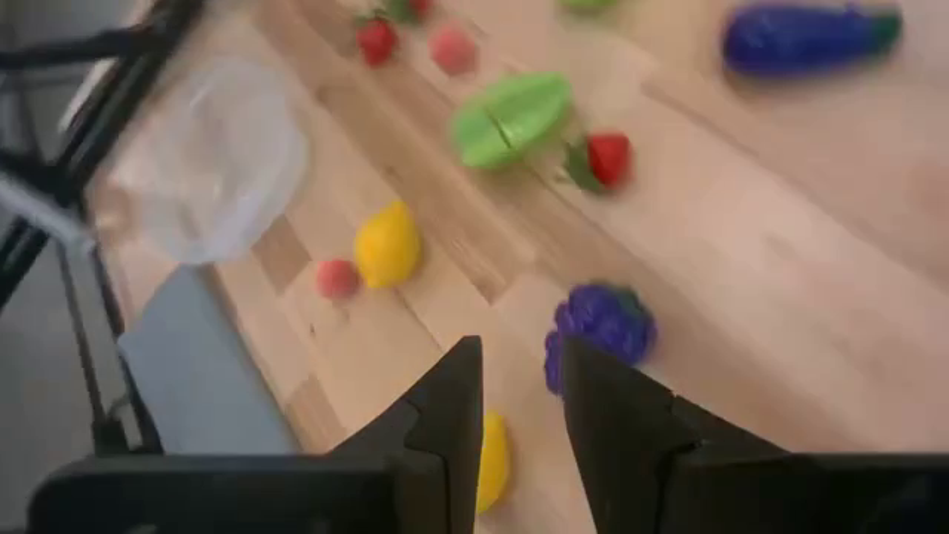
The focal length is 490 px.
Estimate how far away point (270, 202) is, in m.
0.412
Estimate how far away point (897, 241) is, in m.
0.211
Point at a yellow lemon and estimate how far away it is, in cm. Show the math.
Location: (387, 246)
Edge pixels: (372, 216), (402, 281)
Size in the image = sqrt((402 - 372)^2 + (281 - 216)^2) = 72 px
Actual size: about 4.6 cm
Distance = focal length * actual size / size in the image = 490 * 4.6 / 72 = 31.3 cm
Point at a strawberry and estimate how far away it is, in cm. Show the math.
Location: (377, 36)
Edge pixels: (361, 48), (393, 32)
Size in the image = sqrt((393 - 361)^2 + (48 - 32)^2) = 36 px
Actual size: about 2.8 cm
Distance = focal length * actual size / size in the image = 490 * 2.8 / 36 = 38.1 cm
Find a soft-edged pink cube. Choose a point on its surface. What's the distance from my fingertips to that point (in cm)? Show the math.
Where the fingertips would meet: pixel (524, 352), depth: about 10.9 cm
Soft-edged pink cube: pixel (452, 49), depth: about 34.0 cm
Forward = object depth - fingertip depth = 34.0 - 10.9 = 23.1 cm
Right of the fingertips: about -2.8 cm
Down from the fingertips: about -17.4 cm
Straight-line distance = sqrt(forward^2 + right^2 + down^2) = sqrt(23.1^2 + (-2.8)^2 + (-17.4)^2) = 29.1 cm
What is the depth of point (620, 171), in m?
0.262
